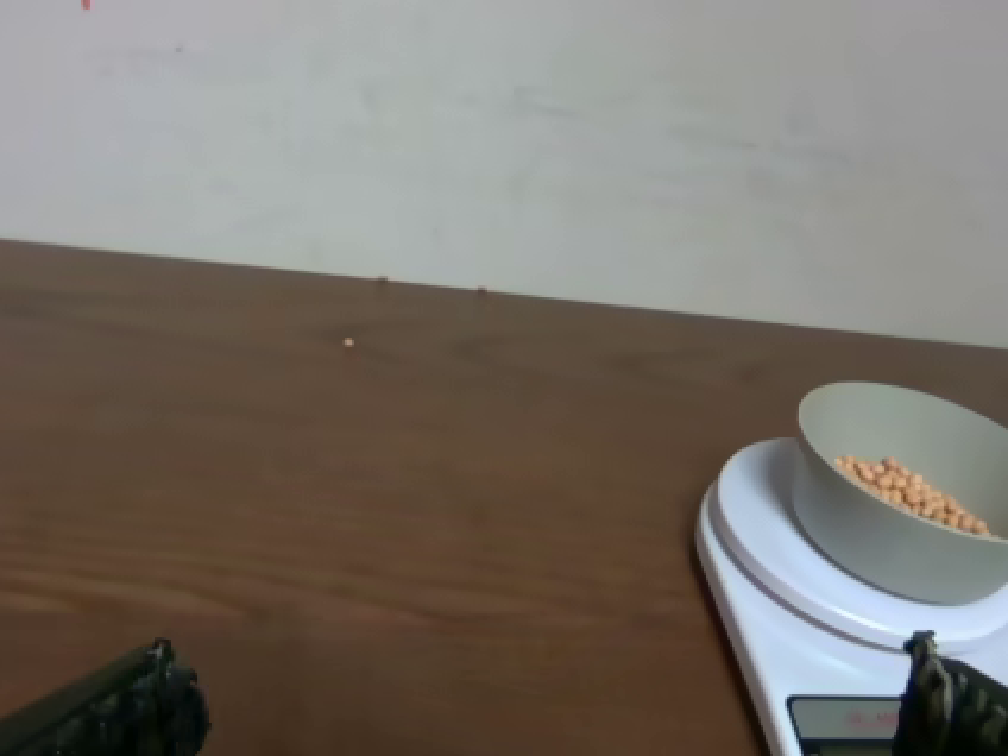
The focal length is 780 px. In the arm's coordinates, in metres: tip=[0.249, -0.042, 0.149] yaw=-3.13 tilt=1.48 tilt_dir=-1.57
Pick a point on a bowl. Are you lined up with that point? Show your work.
Bowl: pixel (945, 567)
Where the gripper would land, going straight down: below the picture
Error right in the picture: about 0.166 m
Error up in the picture: about 0.162 m
Picture right, in the arm's axes = (cos(yaw), sin(yaw)) = (cos(-3.13), sin(-3.13)) = (-1.000, -0.012)
Picture up, in the arm's axes = (-sin(yaw), cos(yaw)) = (0.012, -1.000)
Move = error right * picture right + error up * picture up = 0.166 * (-1.000, -0.012) + 0.162 * (0.012, -1.000) = (-0.164, -0.164) m
Goal = tip + move = (0.249, -0.042) + (-0.164, -0.164) = (0.085, -0.206) m
Distance to move = sqrt((-0.164)^2 + (-0.164)^2) = 0.232 m
Lined up (within 0.02 m)? 0.232 >= 0.02, so no
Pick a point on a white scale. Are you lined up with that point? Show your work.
White scale: pixel (819, 628)
Where the gripper would land, going straight down: below the picture
Error right in the picture: about 0.129 m
Error up in the picture: about 0.163 m
Picture right, in the arm's axes = (cos(yaw), sin(yaw)) = (cos(-3.13), sin(-3.13)) = (-1.000, -0.012)
Picture up, in the arm's axes = (-sin(yaw), cos(yaw)) = (0.012, -1.000)
Move = error right * picture right + error up * picture up = 0.129 * (-1.000, -0.012) + 0.163 * (0.012, -1.000) = (-0.127, -0.165) m
Goal = tip + move = (0.249, -0.042) + (-0.127, -0.165) = (0.122, -0.207) m
Distance to move = sqrt((-0.127)^2 + (-0.165)^2) = 0.208 m
Lined up (within 0.02 m)? 0.208 >= 0.02, so no
